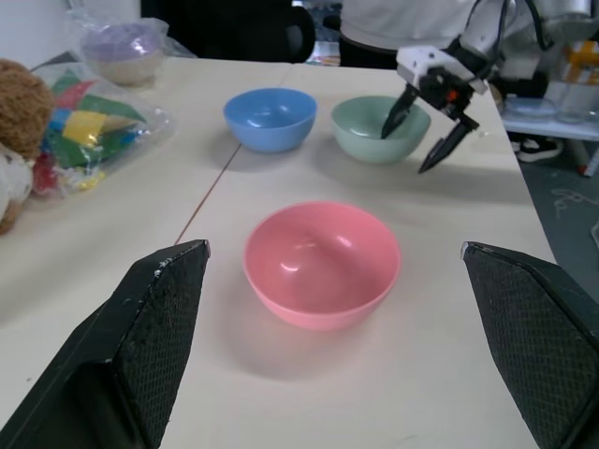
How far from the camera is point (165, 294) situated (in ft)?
0.239

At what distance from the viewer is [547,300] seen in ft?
0.224

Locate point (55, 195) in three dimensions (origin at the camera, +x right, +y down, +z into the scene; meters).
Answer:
(-0.266, -0.034, 0.402)

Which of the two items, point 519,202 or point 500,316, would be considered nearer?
point 500,316

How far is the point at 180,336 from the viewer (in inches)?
3.12

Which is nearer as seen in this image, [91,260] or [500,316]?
[500,316]

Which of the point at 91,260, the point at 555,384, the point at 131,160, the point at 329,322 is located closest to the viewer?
the point at 555,384

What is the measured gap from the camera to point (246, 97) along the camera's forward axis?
1.669 feet

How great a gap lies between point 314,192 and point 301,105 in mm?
146

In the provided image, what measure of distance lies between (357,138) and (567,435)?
38.6cm

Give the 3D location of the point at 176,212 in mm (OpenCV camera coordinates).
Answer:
(-134, -15, 406)

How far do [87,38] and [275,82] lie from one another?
1.002 ft

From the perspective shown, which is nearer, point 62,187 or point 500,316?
point 500,316

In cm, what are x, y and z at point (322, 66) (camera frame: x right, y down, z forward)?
(5.1, -33.5, 77.4)

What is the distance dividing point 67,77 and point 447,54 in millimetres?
495

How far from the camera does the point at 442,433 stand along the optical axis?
0.238m

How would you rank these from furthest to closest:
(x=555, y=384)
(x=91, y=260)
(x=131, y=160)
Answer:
(x=131, y=160), (x=91, y=260), (x=555, y=384)

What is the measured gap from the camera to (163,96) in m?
0.621

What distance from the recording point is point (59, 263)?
0.351 meters

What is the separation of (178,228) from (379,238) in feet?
0.679

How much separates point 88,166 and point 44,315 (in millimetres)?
191

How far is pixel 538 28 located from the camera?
0.355 meters

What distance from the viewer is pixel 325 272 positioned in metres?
0.331
